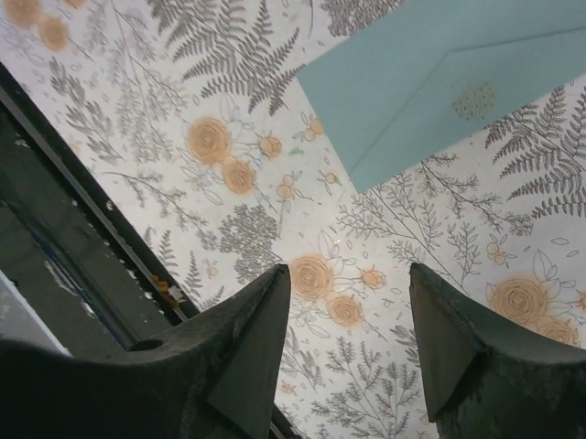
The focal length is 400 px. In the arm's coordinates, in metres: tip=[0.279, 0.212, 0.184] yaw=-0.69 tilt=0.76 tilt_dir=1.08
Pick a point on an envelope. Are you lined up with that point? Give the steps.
Envelope: at (456, 59)
Spot straight below the gripper: (392, 217)
Gap right in the image ≈ 0.047 m
Gap up in the image ≈ 0.119 m
Image right, in the arm's axes = (cos(yaw), sin(yaw)) = (cos(-0.69), sin(-0.69)) = (0.771, -0.637)
Image up, in the arm's axes = (-sin(yaw), cos(yaw)) = (0.637, 0.771)
Move = gap right · image right + gap up · image up = 0.047 · (0.771, -0.637) + 0.119 · (0.637, 0.771) = (0.112, 0.062) m
New position = tip + move = (0.279, 0.212) + (0.112, 0.062) = (0.391, 0.274) m
Distance to move = √(0.112² + 0.062²) = 0.128 m
Lined up (within 0.02 m)? 0.128 ≥ 0.02, so no
